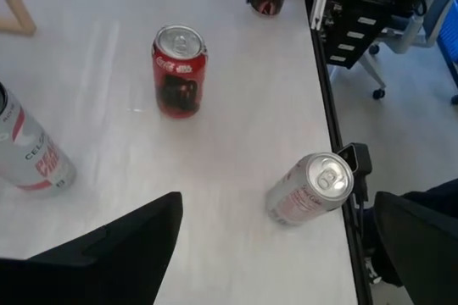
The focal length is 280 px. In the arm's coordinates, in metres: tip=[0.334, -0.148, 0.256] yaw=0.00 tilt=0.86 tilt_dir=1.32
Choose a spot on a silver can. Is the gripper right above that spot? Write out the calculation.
Silver can: at (19, 152)
Going straight down, the gripper lands at: (202, 266)
Gap right in the picture ≈ -0.173 m
Gap up in the picture ≈ 0.076 m
Picture right, in the arm's axes = (cos(yaw), sin(yaw)) = (cos(0.00), sin(0.00)) = (1.000, 0.000)
Picture up, in the arm's axes = (-sin(yaw), cos(yaw)) = (0.000, 1.000)
Move = gap right · picture right + gap up · picture up = -0.173 · (1.000, 0.000) + 0.076 · (0.000, 1.000) = (-0.173, 0.076) m
Target = tip + move = (0.334, -0.148) + (-0.173, 0.076) = (0.161, -0.072) m
Distance to move = √((-0.173)² + 0.076²) = 0.189 m
Lined up (within 0.02 m)? 0.189 ≥ 0.02, so no
